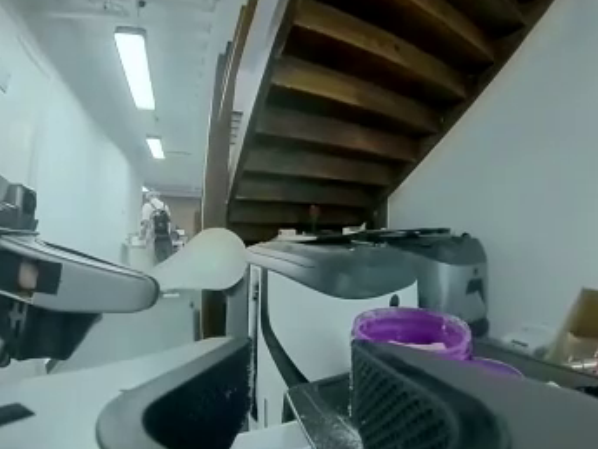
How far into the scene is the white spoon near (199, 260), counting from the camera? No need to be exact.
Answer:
7 inches
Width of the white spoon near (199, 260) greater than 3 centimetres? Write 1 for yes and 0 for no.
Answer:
1
